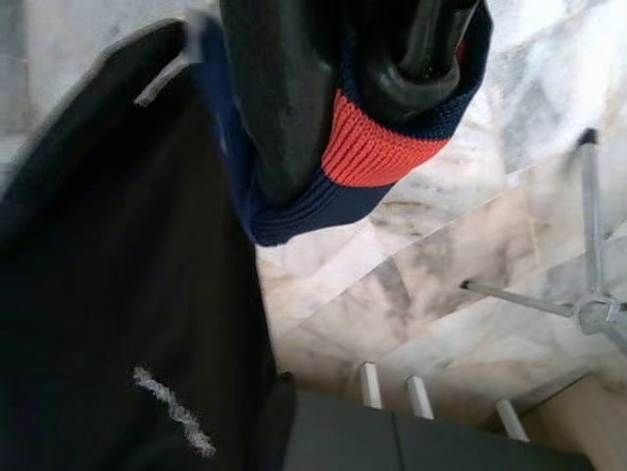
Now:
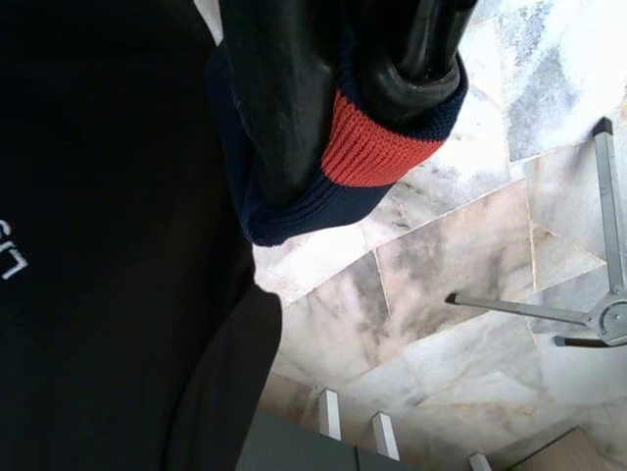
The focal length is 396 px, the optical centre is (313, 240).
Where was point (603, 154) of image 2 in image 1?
[588, 162]
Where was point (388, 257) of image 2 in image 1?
[406, 259]
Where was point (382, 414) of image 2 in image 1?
[415, 377]
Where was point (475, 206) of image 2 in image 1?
[478, 212]
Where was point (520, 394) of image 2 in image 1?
[536, 351]
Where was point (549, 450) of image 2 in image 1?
[566, 393]
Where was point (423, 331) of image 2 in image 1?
[443, 311]
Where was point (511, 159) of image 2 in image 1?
[507, 172]
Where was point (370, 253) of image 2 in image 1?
[390, 258]
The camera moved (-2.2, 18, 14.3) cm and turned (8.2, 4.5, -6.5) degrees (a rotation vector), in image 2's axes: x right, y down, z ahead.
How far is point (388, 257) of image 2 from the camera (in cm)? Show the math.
Match in image 1: (406, 259)
Lens distortion: small
Without the rotation = (406, 259) rotated by (-8.2, -4.5, 6.5) degrees = (369, 325)
Disparity in y = 325 - 257 = 68 px
Pixels from centre = 325 - 240 = 85 px
Depth = (focal length * move down - pixels from centre * move ahead) / disparity = (396 * 18 - 85 * 14.3) / 68 = (7128 - 1215.5) / 68 = 5912.5 / 68 = 86.9 cm
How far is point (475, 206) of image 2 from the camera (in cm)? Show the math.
Match in image 1: (478, 212)
Lens distortion: small
Without the rotation = (478, 212) rotated by (-8.2, -4.5, 6.5) degrees = (442, 285)
Disparity in y = 285 - 206 = 79 px
Pixels from centre = 285 - 240 = 45 px
Depth = (focal length * move down - pixels from centre * move ahead) / disparity = (396 * 18 - 45 * 14.3) / 79 = (7128 - 643.5) / 79 = 6484.5 / 79 = 82.1 cm
